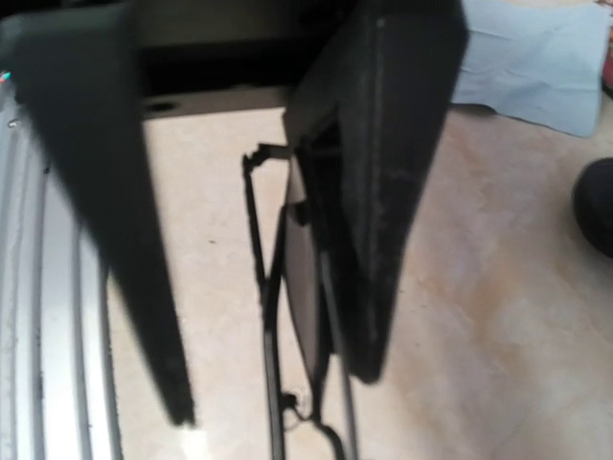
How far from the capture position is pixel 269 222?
0.289 metres

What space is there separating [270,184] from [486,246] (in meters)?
0.134

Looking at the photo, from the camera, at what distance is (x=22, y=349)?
0.870 ft

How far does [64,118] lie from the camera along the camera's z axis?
0.062 m

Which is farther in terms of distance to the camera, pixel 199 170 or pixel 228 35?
pixel 199 170

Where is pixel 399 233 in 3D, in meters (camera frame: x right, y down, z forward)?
(0.019, 0.001, 0.092)

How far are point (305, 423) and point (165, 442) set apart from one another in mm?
72

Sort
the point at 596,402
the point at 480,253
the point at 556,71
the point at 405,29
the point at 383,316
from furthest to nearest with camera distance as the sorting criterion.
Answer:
the point at 556,71 > the point at 480,253 > the point at 596,402 > the point at 383,316 > the point at 405,29

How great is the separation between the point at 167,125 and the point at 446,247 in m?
0.214

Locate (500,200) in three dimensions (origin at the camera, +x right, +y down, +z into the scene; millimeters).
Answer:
(117, -17, 276)

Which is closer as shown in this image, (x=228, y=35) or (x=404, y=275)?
(x=228, y=35)

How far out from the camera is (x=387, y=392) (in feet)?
0.752

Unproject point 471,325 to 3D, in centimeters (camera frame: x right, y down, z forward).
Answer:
(8.7, 4.9, 24.0)

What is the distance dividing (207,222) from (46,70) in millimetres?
241

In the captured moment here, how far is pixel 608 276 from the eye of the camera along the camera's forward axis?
0.241m

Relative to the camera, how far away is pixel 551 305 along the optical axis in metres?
0.239

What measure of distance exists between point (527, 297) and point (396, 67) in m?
0.207

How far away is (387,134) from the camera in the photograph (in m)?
0.082

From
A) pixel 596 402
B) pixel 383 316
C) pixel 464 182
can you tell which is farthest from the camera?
pixel 464 182

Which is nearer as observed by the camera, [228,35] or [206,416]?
[228,35]

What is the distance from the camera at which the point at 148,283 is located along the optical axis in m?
0.078

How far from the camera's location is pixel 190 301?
0.269 meters
